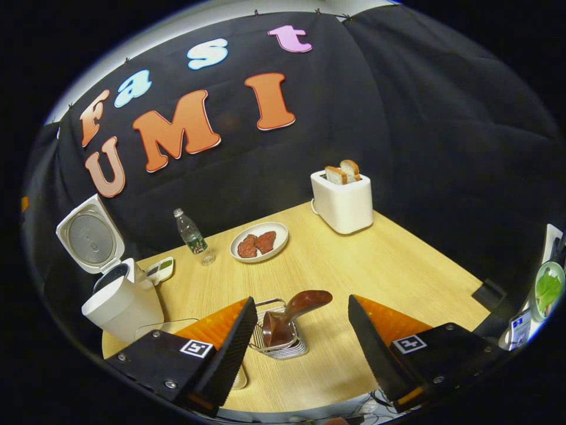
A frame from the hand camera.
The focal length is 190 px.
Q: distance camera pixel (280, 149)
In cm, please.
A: 75.7
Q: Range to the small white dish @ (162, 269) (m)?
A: 0.592
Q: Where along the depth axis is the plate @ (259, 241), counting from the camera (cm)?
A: 59.3
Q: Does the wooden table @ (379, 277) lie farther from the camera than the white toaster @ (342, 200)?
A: no
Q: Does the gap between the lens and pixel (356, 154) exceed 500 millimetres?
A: yes
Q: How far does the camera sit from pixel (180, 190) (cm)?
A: 74.2
